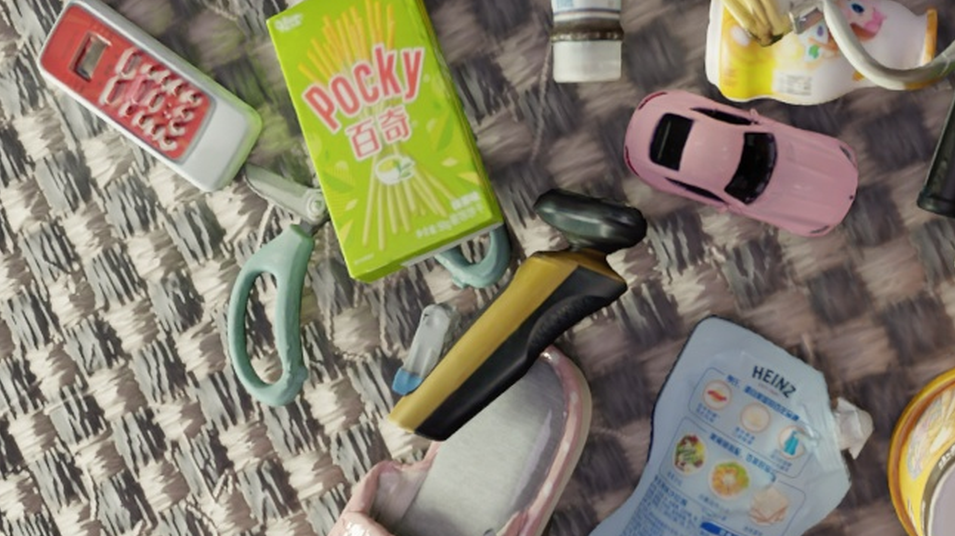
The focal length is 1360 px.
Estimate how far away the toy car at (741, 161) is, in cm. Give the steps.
Edge pixels: (627, 123), (855, 197)
True size parallel to the image plane: about 12.3 cm
Apparent size = sqrt((855 - 627)^2 + (197 - 123)^2) = 240 px
Depth = focal length * true size / apparent size = 1360 * 12.3 / 240 = 69.7 cm
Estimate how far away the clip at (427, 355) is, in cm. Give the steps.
Edge pixels: (444, 303), (404, 395)
True size parallel to the image plane: about 5.6 cm
Apparent size = sqrt((444 - 404)^2 + (395 - 303)^2) = 100 px
Depth = focal length * true size / apparent size = 1360 * 5.6 / 100 = 76.2 cm
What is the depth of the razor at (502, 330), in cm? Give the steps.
Edge pixels: (611, 201), (445, 440)
True size parallel to the image plane: about 15.1 cm
Apparent size = sqrt((611 - 445)^2 + (440 - 201)^2) = 291 px
Depth = focal length * true size / apparent size = 1360 * 15.1 / 291 = 70.6 cm
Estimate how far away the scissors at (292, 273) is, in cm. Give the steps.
Edge pixels: (238, 273), (505, 273)
True size parallel to the image plane: about 14.8 cm
Apparent size = 505 - 238 = 267 px
Depth = focal length * true size / apparent size = 1360 * 14.8 / 267 = 75.4 cm
